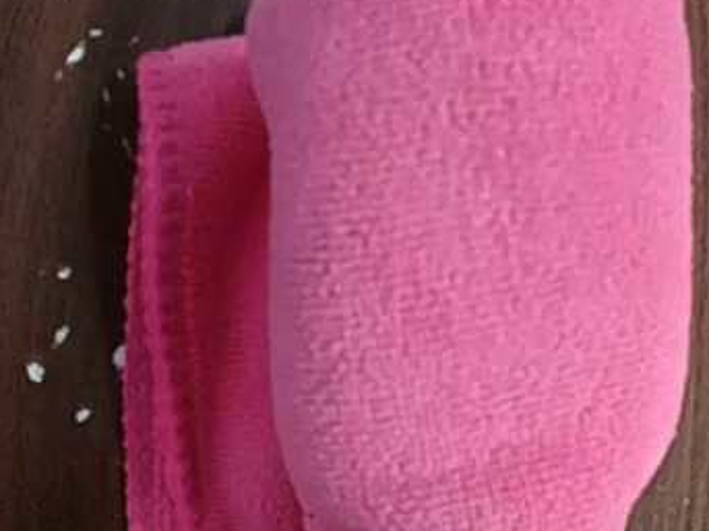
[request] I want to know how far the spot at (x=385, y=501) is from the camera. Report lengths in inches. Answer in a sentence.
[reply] Along the camera's viewing axis, the spot at (x=385, y=501) is 2.7in out.
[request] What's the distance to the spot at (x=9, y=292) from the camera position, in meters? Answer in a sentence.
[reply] Along the camera's viewing axis, the spot at (x=9, y=292) is 0.103m out.
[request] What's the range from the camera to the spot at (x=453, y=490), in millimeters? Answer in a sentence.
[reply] In this image, the depth of the spot at (x=453, y=490) is roughly 67mm.
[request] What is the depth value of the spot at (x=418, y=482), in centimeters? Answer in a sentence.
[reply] Relative to the camera, the spot at (x=418, y=482) sits at a depth of 6.7cm.
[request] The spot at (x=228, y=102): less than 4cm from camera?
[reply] no
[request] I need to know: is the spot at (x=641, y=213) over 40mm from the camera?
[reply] yes
